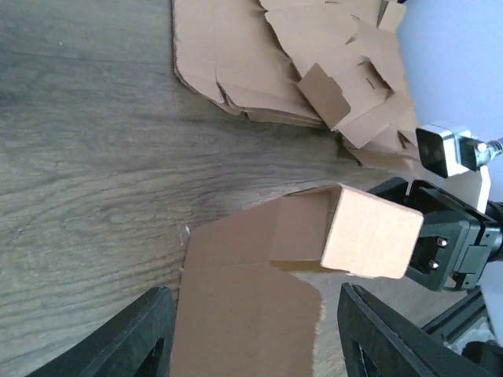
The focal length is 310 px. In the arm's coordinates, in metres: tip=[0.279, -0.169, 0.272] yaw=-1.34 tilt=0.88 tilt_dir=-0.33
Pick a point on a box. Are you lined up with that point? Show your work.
Box: at (248, 316)
Where the gripper would land, going straight down: (115, 286)
Gap right in the image ≈ 0.065 m
Gap up in the image ≈ -0.017 m
Image right, in the arm's axes = (cos(yaw), sin(yaw)) = (cos(-1.34), sin(-1.34)) = (0.229, -0.973)
Image up, in the arm's axes = (-sin(yaw), cos(yaw)) = (0.973, 0.229)
Move = gap right × image right + gap up × image up = 0.065 × (0.229, -0.973) + (-0.017) × (0.973, 0.229) = (-0.002, -0.067) m
Goal = tip + move = (0.279, -0.169) + (-0.002, -0.067) = (0.277, -0.236) m
Distance to move = √((-0.002)² + (-0.067)²) = 0.067 m
Lined up (within 0.02 m)? 0.067 ≥ 0.02, so no
